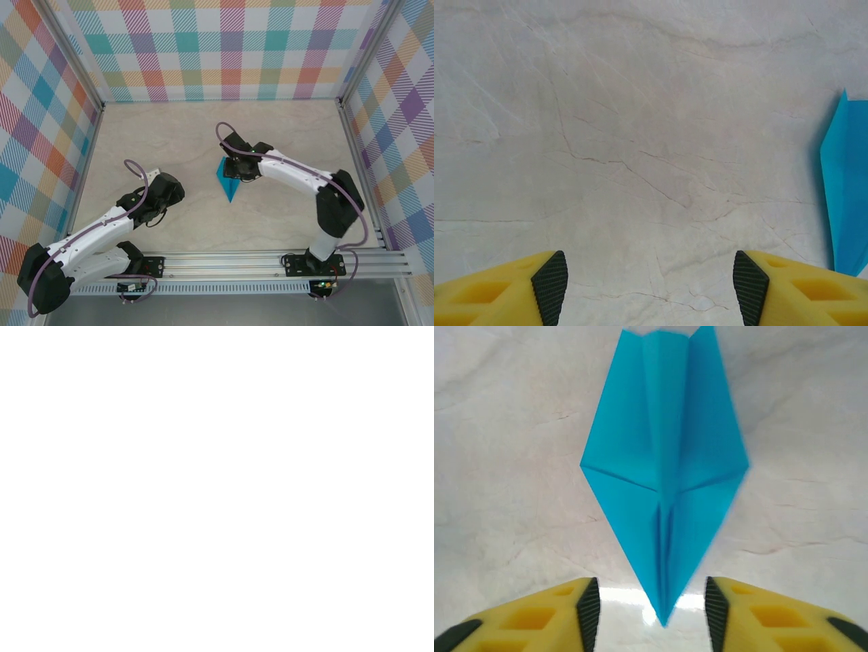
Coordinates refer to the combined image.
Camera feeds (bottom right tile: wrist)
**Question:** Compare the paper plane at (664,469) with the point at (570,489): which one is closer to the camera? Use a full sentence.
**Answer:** Of the paper plane at (664,469) and the point at (570,489), the lower depth value goes to the paper plane at (664,469).

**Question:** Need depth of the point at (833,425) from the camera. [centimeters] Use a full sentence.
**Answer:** From the lens, the point at (833,425) is about 16 cm away.

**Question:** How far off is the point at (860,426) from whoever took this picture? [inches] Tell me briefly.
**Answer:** The point at (860,426) sits 6 in from the camera.

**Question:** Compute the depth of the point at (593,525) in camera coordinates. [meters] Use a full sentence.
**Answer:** From the lens, the point at (593,525) is about 0.20 m away.

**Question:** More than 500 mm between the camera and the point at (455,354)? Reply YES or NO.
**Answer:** NO

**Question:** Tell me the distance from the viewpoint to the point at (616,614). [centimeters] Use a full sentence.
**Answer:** From the viewpoint of this photo, the point at (616,614) is 21 cm away.

